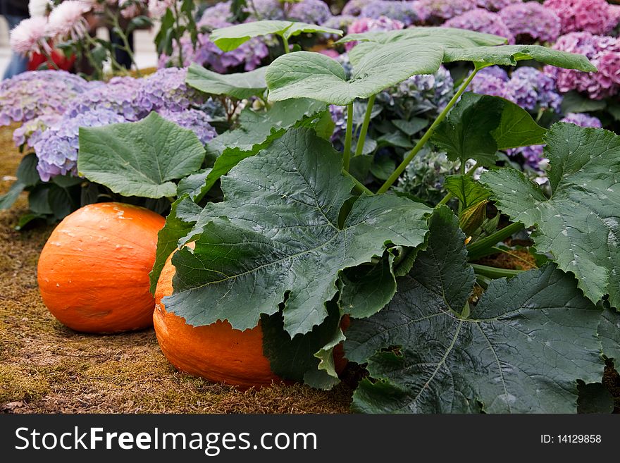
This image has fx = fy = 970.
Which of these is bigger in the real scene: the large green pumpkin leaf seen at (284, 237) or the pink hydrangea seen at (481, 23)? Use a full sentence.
Going by longest dimension, the larger of the large green pumpkin leaf seen at (284, 237) and the pink hydrangea seen at (481, 23) is the large green pumpkin leaf.
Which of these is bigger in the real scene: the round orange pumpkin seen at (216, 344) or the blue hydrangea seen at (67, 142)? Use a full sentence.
Going by longest dimension, the larger of the round orange pumpkin seen at (216, 344) and the blue hydrangea seen at (67, 142) is the round orange pumpkin.
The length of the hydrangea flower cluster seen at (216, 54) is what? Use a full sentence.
At its longest, the hydrangea flower cluster seen at (216, 54) measures roughly 0.28 m.
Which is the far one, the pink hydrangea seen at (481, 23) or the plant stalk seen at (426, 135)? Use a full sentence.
Of the two, the pink hydrangea seen at (481, 23) and the plant stalk seen at (426, 135), the farther is the pink hydrangea.
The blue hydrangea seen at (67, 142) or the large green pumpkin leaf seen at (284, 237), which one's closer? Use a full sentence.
Of the large green pumpkin leaf seen at (284, 237) and the blue hydrangea seen at (67, 142), the lower depth value goes to the large green pumpkin leaf.
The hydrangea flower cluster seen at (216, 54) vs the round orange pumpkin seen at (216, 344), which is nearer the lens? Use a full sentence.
Depth-wise, of the hydrangea flower cluster seen at (216, 54) and the round orange pumpkin seen at (216, 344), the nearer is the round orange pumpkin.
